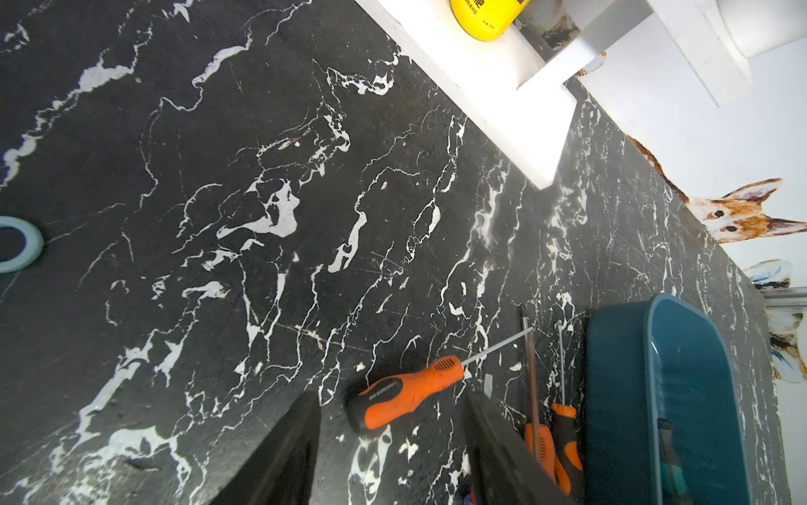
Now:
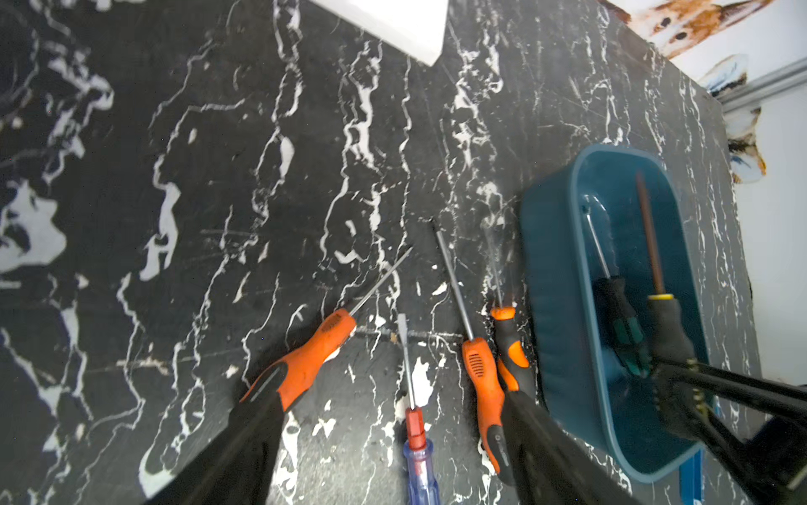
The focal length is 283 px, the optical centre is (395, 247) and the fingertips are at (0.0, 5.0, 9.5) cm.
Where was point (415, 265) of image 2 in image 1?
[501, 338]
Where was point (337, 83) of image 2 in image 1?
[477, 181]
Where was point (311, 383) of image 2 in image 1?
[415, 408]
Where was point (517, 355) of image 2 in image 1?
[572, 454]
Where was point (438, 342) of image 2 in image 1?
[506, 414]
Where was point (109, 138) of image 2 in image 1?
[339, 170]
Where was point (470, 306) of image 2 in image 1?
[537, 393]
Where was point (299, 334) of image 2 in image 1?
[411, 359]
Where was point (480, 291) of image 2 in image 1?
[546, 382]
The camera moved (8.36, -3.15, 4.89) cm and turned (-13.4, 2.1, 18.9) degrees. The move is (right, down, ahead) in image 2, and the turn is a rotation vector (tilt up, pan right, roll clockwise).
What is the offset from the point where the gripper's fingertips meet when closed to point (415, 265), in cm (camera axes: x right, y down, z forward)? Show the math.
Same point in image 1: (501, 338)
Lens distortion: small
Corrected for the turn = (501, 338) rotated by (13.4, -2.1, -18.9) degrees = (498, 234)
Parallax in x = 498 - 415 = 83 px
Pixels from centre = 498 - 395 = 103 px
Depth = (focal length × move right - pixels from centre × move ahead) / parallax = (283 × 8.36 - 103 × 4.89) / 83 = (2365.88 - 503.67) / 83 = 1862.21 / 83 = 22.4 cm
Right of the camera = (x - centre x) × depth / focal length = (415 - 395) × 22.4 / 283 = 1.6 cm
Down from the camera = (y - centre y) × depth / focal length = (265 - 247) × 22.4 / 283 = 1.4 cm
Offset = (right, down, depth) - fingertips = (1.6, 1.4, 22.4) - (0.0, 5.0, 9.5) = (1.6, -3.6, 12.9) cm
Would closing now pinch that exact spot? no
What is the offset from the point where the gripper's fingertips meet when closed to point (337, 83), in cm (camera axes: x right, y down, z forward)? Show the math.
Same point in image 1: (477, 181)
Lens distortion: small
Corrected for the turn = (477, 181) rotated by (13.4, -2.1, -18.9) degrees = (434, 83)
Parallax in x = 434 - 337 = 97 px
Pixels from centre = 434 - 395 = 39 px
Depth = (focal length × move right - pixels from centre × move ahead) / parallax = (283 × 8.36 - 39 × 4.89) / 97 = (2365.88 - 190.71) / 97 = 2175.17 / 97 = 22.4 cm
Right of the camera ≈ -4.6 cm
Down from the camera ≈ -12.0 cm
Offset = (right, down, depth) - fingertips = (-4.6, -12.0, 22.4) - (0.0, 5.0, 9.5) = (-4.6, -17.0, 12.9) cm
Would closing now pinch that exact spot? no
